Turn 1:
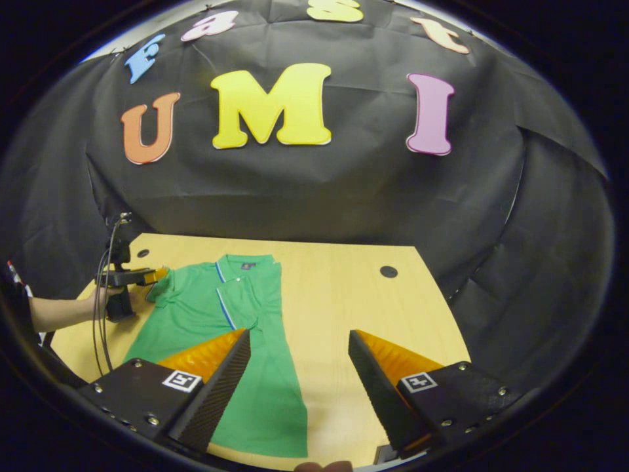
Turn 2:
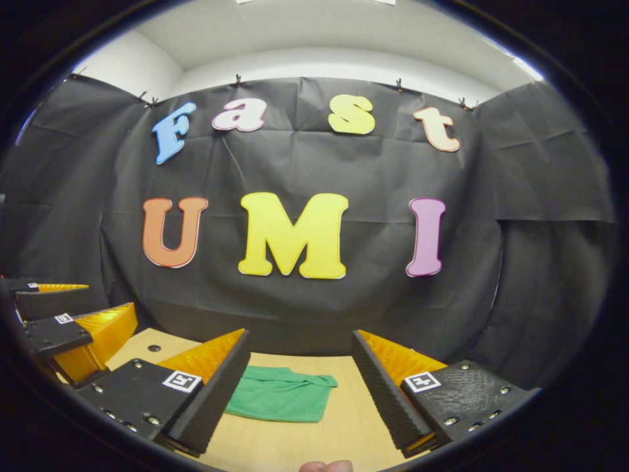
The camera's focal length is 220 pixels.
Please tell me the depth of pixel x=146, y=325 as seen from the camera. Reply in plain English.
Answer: It's roughly 57 cm from the lens.
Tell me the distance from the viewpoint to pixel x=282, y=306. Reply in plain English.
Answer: Pixel x=282, y=306 sits about 62 cm away.
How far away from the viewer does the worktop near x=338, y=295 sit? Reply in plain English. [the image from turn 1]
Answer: Estimated at 47 cm.
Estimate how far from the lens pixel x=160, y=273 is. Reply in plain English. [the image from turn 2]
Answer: Pixel x=160, y=273 sits about 59 cm away.
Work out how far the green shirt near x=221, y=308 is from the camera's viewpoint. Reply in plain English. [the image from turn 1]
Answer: I'd estimate 40 cm.
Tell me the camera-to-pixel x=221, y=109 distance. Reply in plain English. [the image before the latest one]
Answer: Looks like 45 cm.
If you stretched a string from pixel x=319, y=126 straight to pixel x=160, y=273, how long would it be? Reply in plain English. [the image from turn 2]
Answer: 85 cm or so.
